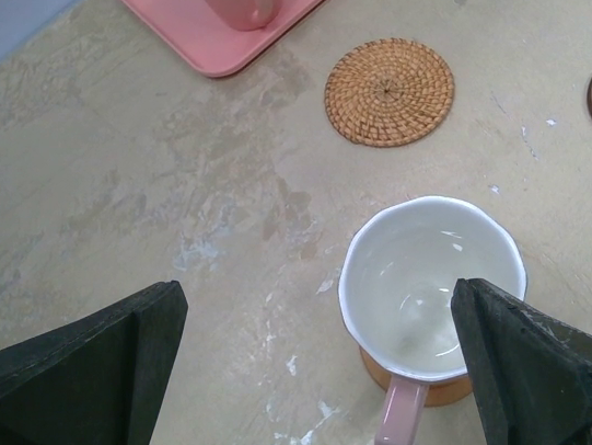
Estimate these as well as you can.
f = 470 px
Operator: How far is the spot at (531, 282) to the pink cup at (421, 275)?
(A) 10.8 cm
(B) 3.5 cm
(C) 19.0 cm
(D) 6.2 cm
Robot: A
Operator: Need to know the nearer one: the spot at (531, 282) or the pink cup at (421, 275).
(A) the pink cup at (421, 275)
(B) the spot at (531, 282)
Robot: A
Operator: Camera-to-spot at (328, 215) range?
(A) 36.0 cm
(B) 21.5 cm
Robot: A
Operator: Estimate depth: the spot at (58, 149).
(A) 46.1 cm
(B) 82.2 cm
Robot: A
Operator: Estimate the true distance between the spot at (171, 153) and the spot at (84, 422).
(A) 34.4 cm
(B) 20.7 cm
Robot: A
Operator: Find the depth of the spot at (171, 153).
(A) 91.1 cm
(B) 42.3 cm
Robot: B
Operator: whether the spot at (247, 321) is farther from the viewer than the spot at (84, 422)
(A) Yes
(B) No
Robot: A
